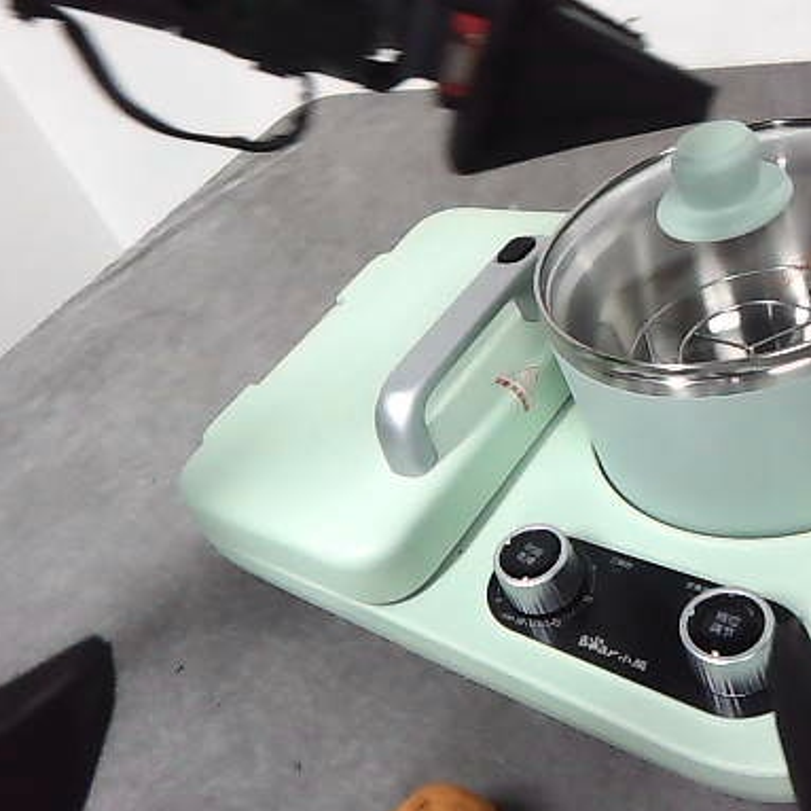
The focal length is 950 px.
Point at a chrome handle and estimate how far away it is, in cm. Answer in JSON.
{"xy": [505, 280], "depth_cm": 44.5}
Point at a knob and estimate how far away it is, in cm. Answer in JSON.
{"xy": [538, 566], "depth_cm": 38.2}
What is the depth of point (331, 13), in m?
0.298
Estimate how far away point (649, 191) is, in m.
0.406
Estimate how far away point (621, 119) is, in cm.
31.6
